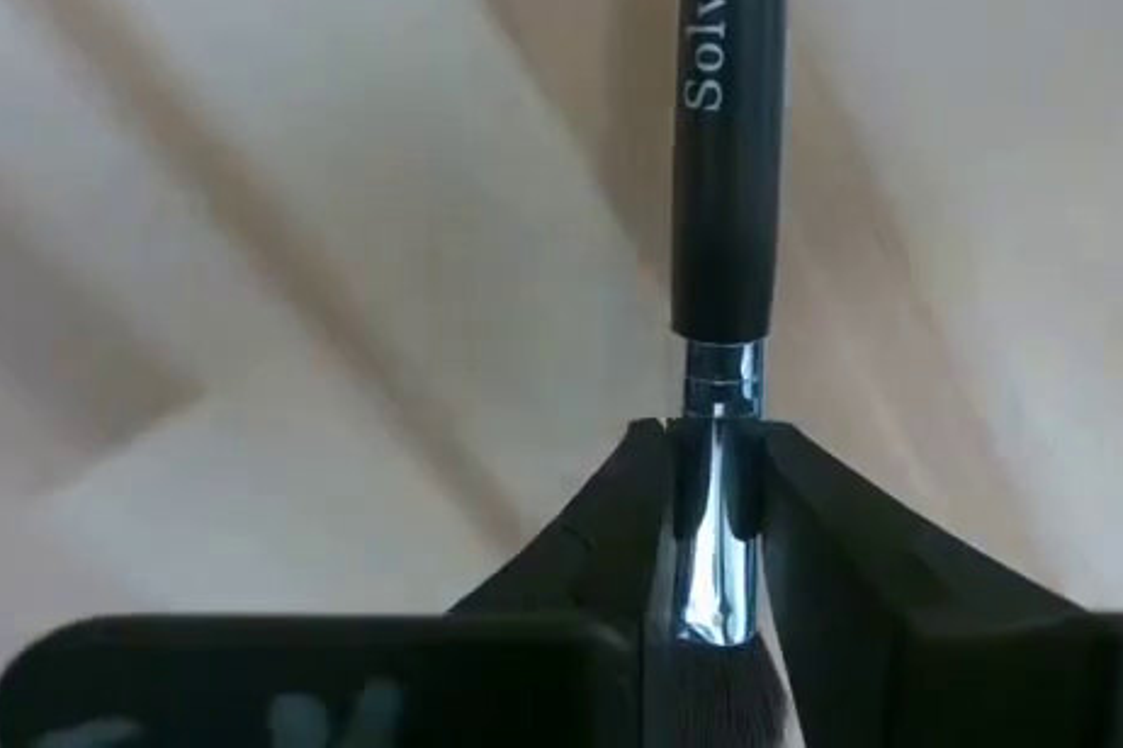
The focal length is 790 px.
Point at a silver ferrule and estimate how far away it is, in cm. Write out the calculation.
Pixel: (725, 382)
Opposite edges: (714, 644), (723, 346)
Span in the image = sqrt((723 - 714)^2 + (644 - 346)^2) = 298 px
True span ≈ 3.8 cm
Depth = focal length * true span / span in the image = 790 * 3.8 / 298 = 10.1 cm
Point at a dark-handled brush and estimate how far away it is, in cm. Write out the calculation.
Pixel: (730, 703)
Opposite edges: (674, 310), (768, 310)
Span in the image = 768 - 674 = 94 px
True span ≈ 1.2 cm
Depth = focal length * true span / span in the image = 790 * 1.2 / 94 = 10.1 cm
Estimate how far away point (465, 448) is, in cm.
11.7
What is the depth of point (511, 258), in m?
0.108
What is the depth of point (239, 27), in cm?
9.2
